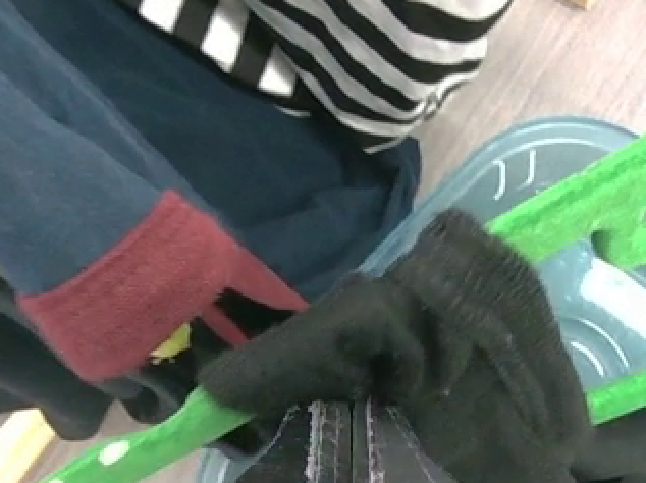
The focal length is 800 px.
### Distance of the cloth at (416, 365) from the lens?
roughly 0.128 meters

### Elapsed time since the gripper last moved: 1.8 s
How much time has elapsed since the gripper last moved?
The elapsed time since the gripper last moved is 1.8 s.

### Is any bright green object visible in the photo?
Yes, a bright green object is visible.

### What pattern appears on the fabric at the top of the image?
Black and white stripes.

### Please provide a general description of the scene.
Several fabric items, including dark blue, maroon, black and striped pieces, lie close together above a light floor. A dark fabric item rests over a bright green frame-like object, with a translucent bluish plastic container beneath it. Dark gripper fingers are visible at the bottom edge.

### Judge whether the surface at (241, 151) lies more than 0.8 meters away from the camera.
nope

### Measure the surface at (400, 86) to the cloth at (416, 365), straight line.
roughly 0.250 meters

